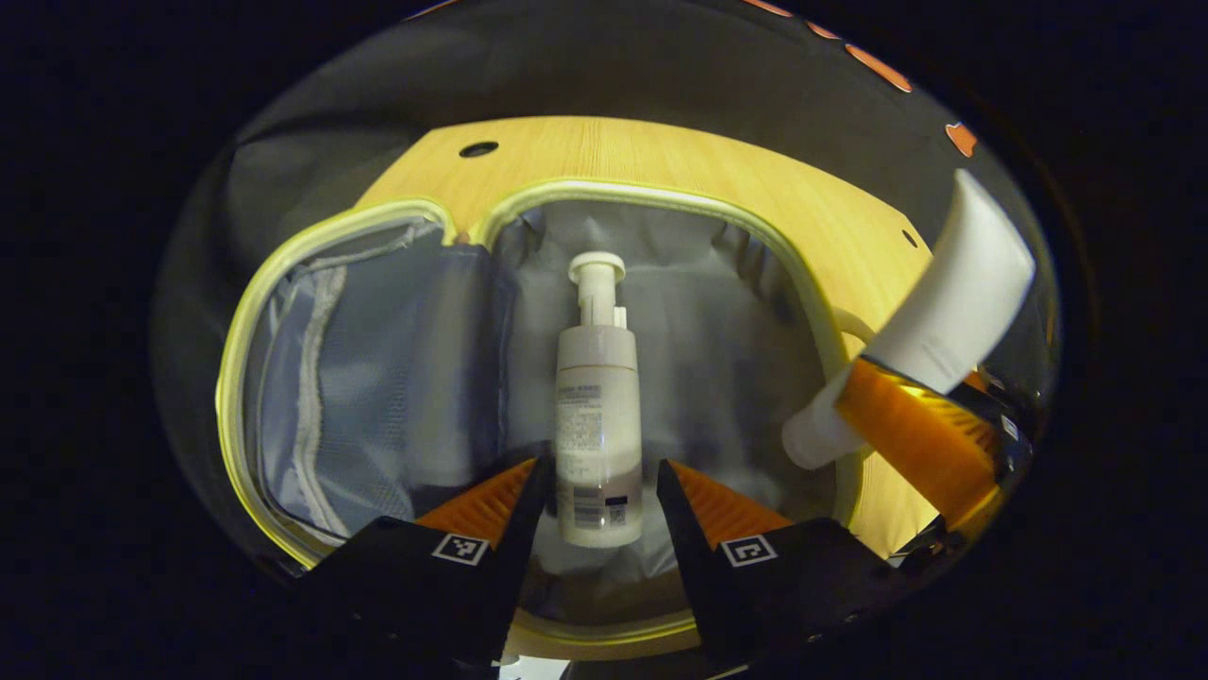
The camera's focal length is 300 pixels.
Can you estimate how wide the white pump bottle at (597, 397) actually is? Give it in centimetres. 4.5 centimetres
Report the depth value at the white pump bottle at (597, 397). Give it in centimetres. 14.9 centimetres
